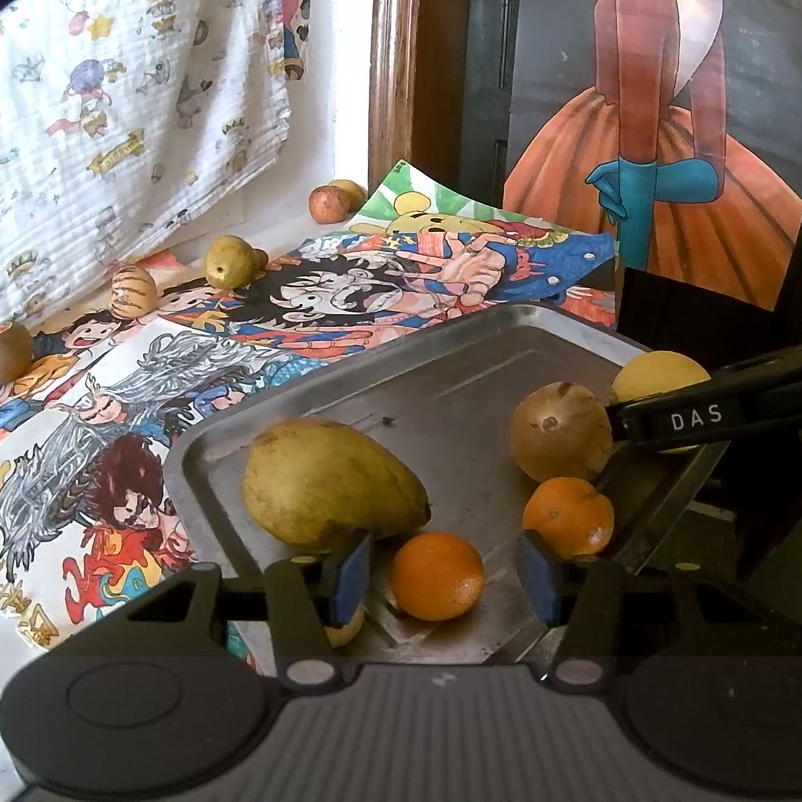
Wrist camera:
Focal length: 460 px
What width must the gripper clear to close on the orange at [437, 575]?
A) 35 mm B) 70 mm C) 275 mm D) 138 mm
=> A
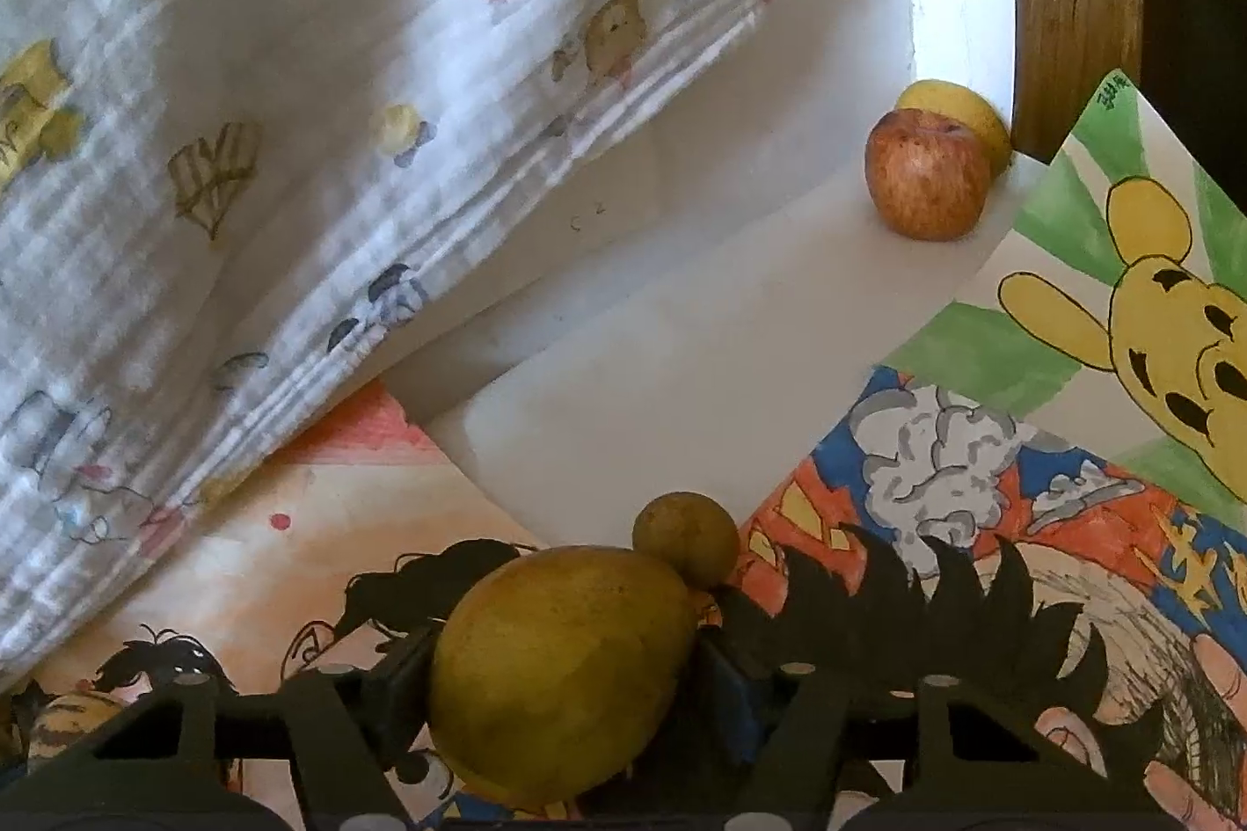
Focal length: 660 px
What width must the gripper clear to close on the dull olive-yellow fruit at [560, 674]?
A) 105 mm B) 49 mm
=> B
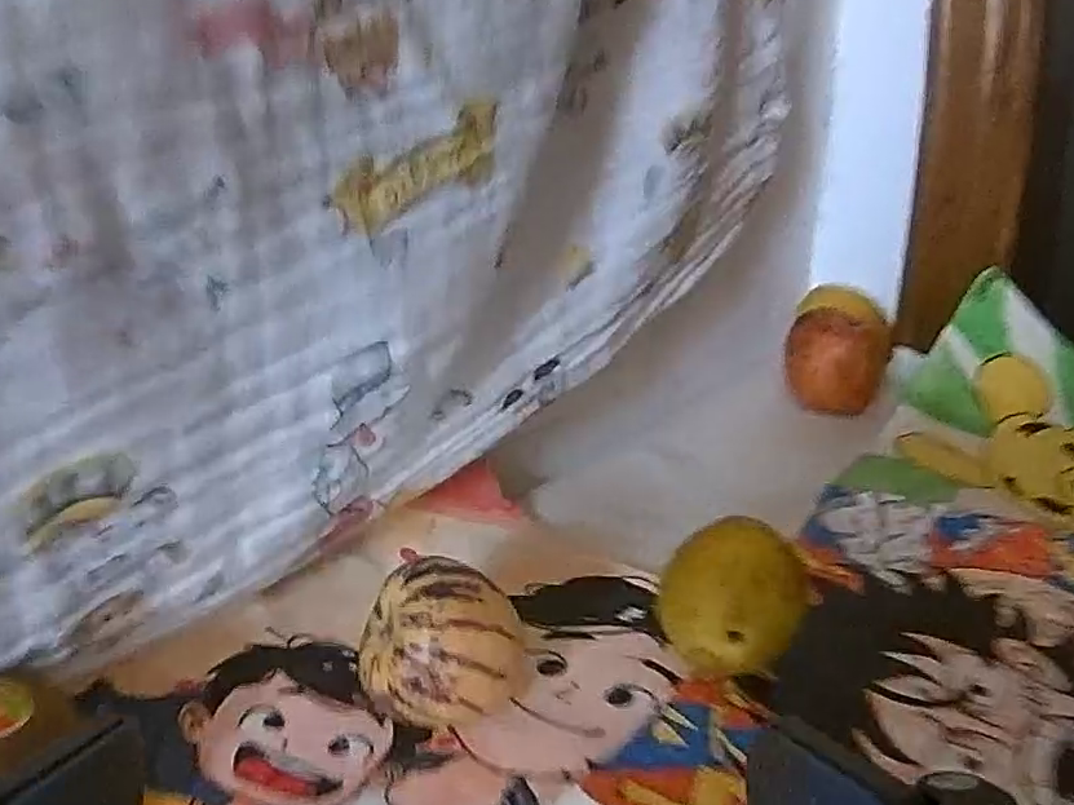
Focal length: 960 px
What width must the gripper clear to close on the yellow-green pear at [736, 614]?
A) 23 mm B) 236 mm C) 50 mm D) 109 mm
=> C
